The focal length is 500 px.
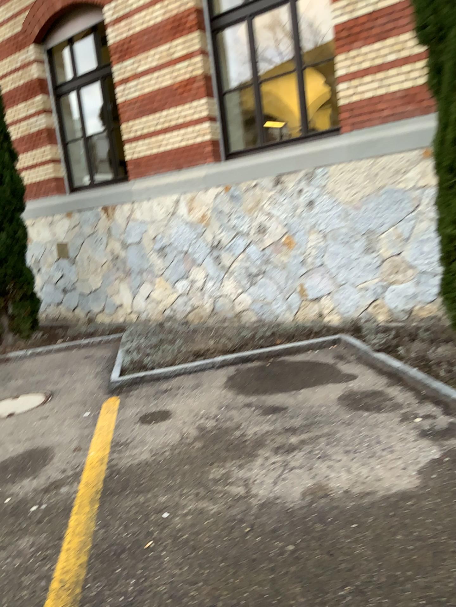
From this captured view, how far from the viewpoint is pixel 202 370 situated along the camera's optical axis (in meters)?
4.78

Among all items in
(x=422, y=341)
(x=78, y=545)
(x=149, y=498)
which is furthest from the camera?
(x=422, y=341)

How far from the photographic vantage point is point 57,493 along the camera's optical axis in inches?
115

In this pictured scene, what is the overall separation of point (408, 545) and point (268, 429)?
1382mm

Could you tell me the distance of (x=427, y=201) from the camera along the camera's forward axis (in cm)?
465

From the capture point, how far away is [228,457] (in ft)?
9.80

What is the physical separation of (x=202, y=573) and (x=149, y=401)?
2.29 meters

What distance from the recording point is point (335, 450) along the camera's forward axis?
9.38 ft

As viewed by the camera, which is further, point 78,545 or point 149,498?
point 149,498

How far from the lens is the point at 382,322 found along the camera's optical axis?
4703mm

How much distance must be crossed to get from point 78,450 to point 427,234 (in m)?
3.54

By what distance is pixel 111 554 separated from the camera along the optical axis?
2244mm

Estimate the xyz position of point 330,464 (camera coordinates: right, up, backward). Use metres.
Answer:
(0.56, -0.91, -2.71)

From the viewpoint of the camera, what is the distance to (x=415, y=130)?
4.91m

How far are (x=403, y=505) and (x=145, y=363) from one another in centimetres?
313

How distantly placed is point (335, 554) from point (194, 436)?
152cm

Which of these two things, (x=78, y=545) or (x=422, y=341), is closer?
(x=78, y=545)

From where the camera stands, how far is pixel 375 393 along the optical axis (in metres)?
3.59

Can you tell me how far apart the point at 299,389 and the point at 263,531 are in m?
1.78

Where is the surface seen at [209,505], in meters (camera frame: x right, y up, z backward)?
(-0.09, -1.05, -2.53)

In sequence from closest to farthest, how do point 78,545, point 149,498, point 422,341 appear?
point 78,545 < point 149,498 < point 422,341

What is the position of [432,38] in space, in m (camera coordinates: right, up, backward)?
(1.29, 1.64, -3.17)
